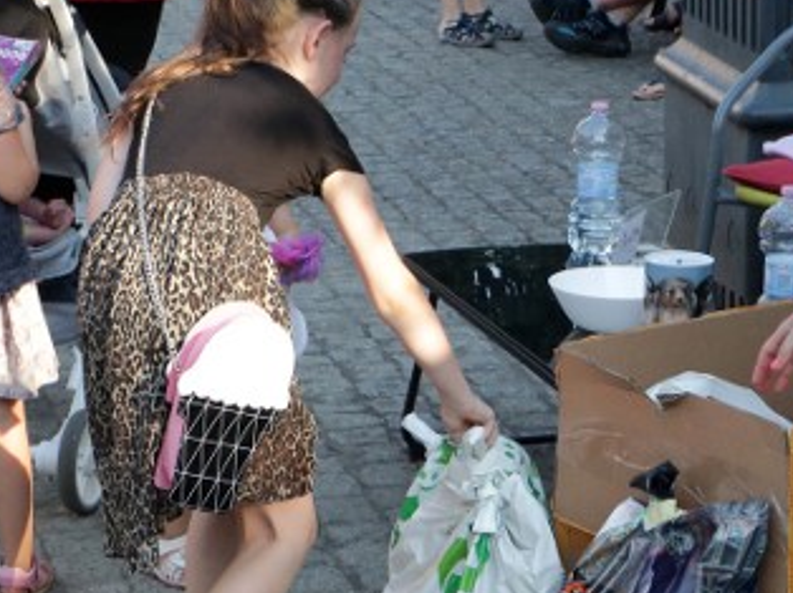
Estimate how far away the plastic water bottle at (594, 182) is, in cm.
509.8
